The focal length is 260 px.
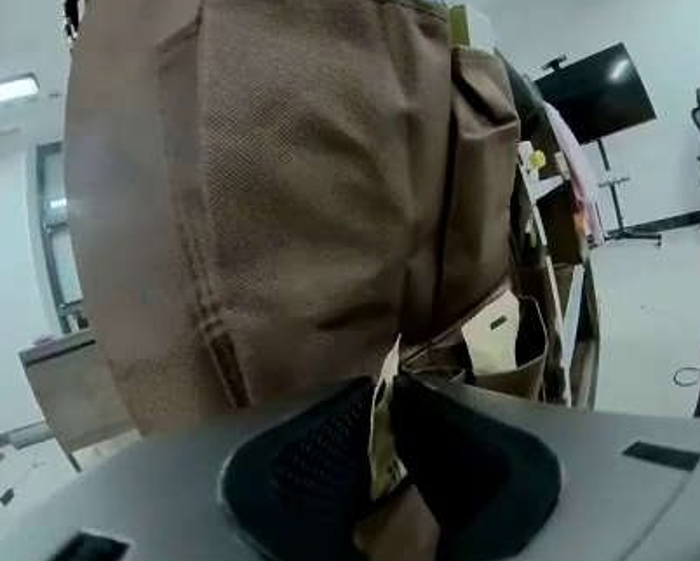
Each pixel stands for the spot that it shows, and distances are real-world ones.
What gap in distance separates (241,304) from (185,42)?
0.104 metres

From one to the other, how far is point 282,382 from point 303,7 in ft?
0.441

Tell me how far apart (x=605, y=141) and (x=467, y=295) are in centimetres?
308.1

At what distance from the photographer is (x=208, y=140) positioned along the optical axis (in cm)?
6.5

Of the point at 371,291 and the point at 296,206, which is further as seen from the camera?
the point at 371,291

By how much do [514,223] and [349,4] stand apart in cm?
21.9

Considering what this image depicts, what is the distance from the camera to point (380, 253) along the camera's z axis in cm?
10.2

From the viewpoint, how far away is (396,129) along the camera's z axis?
0.282 ft

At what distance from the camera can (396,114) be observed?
0.275 ft

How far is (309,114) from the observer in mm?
73

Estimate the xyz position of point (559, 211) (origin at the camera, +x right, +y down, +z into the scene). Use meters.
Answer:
(0.717, -0.220, 0.710)

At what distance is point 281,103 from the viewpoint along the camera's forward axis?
0.069 meters

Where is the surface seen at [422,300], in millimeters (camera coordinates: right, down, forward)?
(39, 11, 139)

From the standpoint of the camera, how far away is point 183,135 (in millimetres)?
79

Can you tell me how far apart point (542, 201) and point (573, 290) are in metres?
0.359

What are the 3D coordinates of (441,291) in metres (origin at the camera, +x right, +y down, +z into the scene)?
(0.053, 0.007, 0.149)

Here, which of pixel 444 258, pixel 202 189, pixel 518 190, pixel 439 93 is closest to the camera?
pixel 202 189

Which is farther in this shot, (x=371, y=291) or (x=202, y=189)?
(x=371, y=291)

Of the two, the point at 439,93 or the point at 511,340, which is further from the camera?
the point at 511,340

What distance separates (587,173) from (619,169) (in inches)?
76.75

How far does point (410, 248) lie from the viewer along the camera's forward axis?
0.368 feet

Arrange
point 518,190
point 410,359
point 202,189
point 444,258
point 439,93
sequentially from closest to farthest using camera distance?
point 202,189 → point 439,93 → point 444,258 → point 410,359 → point 518,190

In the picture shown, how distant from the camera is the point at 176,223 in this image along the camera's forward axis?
8.5cm
